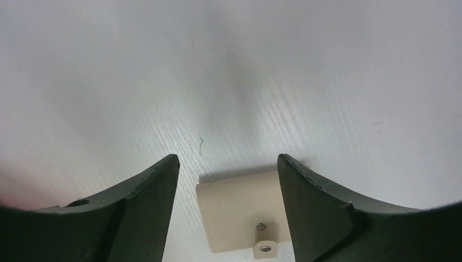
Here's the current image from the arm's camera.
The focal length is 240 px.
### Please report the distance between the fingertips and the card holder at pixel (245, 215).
9.6cm.

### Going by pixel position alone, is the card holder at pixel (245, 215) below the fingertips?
Yes.

